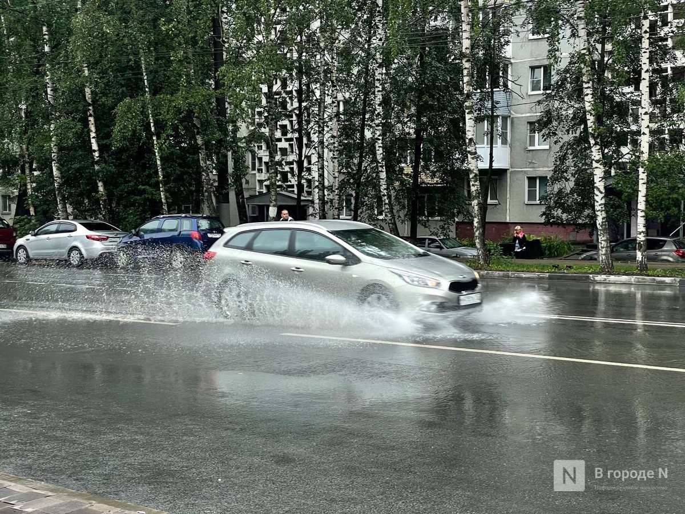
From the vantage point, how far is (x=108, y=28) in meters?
29.3

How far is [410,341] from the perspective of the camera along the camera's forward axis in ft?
31.9

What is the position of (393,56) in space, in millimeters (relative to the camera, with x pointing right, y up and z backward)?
(1545, 6050, -23547)

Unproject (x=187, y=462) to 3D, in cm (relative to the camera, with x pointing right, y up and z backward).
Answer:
(-102, -135, -513)

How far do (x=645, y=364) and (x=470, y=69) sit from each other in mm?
15460

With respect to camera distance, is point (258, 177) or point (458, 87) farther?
point (258, 177)

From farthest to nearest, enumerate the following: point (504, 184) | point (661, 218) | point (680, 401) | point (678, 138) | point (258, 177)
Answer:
point (258, 177) → point (504, 184) → point (678, 138) → point (661, 218) → point (680, 401)

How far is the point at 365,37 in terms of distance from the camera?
29328 millimetres

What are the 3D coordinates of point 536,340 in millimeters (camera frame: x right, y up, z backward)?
(2422, -1042, -9703)

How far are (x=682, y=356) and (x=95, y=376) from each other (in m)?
6.29

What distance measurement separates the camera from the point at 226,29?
93.8ft

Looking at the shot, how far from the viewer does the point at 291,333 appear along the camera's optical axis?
34.3 feet

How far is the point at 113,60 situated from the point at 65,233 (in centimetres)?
879

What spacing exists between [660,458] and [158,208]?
99.5 feet

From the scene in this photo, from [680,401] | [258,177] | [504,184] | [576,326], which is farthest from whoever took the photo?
[258,177]

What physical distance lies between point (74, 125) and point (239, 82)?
8.54 meters

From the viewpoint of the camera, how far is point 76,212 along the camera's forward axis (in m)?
34.2

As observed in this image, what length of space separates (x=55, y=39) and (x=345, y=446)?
3292 centimetres

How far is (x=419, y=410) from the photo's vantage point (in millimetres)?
6340

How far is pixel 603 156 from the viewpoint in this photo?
3033 centimetres

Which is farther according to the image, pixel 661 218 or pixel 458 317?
pixel 661 218

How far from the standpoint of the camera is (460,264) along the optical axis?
11.7 m

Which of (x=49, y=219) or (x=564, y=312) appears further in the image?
(x=49, y=219)
